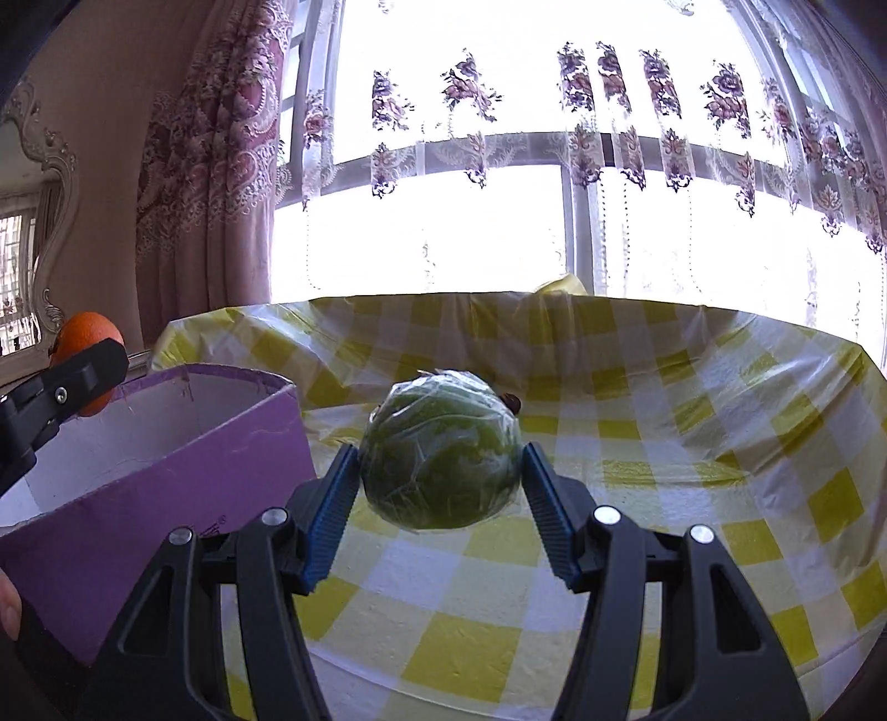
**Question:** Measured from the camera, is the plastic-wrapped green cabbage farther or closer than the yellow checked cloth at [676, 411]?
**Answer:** Closer

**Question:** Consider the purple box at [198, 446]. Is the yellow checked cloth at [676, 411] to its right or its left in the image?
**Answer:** Right

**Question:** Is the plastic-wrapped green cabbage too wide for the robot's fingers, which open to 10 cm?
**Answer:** No

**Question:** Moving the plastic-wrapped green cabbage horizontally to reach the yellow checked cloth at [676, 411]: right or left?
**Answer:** Right

